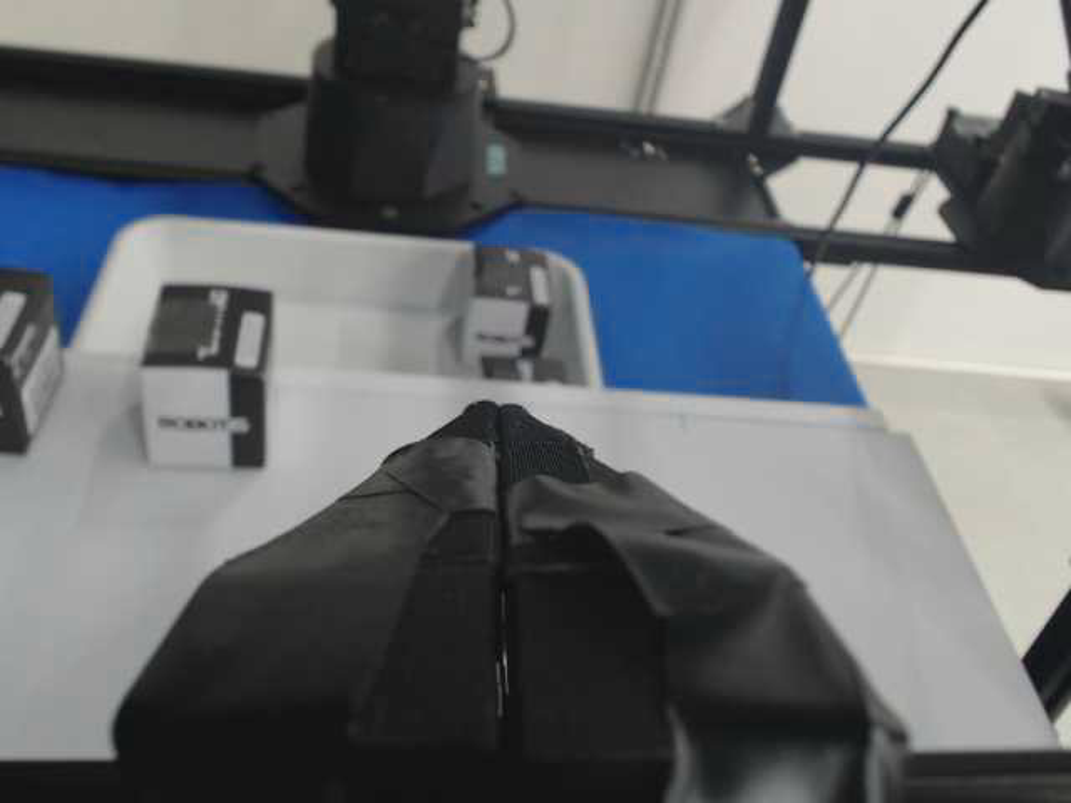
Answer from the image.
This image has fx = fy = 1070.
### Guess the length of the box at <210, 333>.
0.077 m

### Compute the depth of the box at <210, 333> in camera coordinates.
0.435 m

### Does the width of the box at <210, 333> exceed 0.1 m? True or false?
false

